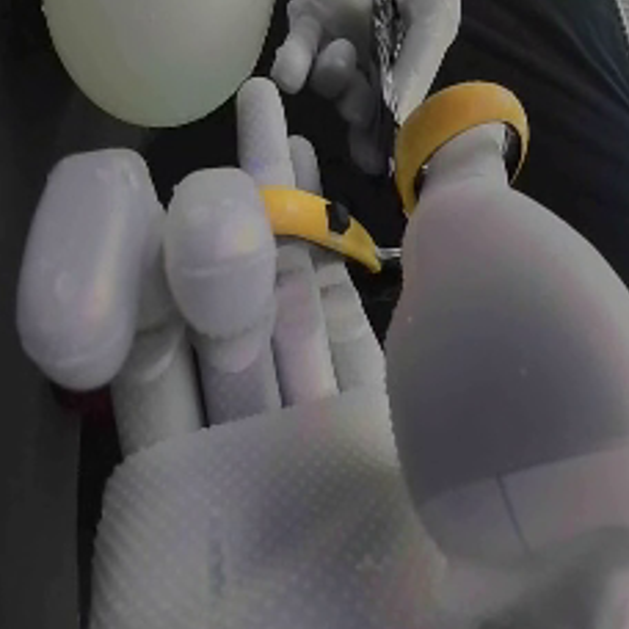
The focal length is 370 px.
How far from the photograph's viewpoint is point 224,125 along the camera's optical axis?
0.70 metres

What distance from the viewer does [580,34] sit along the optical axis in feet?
3.31

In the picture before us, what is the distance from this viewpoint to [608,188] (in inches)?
37.23

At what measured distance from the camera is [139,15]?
0.528 ft

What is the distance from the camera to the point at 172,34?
17.3 cm

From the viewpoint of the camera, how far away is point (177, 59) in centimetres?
18.6

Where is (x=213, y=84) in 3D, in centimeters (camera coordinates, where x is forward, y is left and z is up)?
(21.6, 6.9, 11.2)

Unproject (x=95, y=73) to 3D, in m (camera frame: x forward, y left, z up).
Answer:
(0.186, 0.137, 0.103)

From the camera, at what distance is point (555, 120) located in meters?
0.93

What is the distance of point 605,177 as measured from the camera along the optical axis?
3.111ft

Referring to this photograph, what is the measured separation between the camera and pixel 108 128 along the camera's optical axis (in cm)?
33.1

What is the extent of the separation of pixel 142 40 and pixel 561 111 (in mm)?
1238

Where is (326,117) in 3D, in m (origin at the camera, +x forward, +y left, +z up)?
(0.700, -0.017, 0.312)
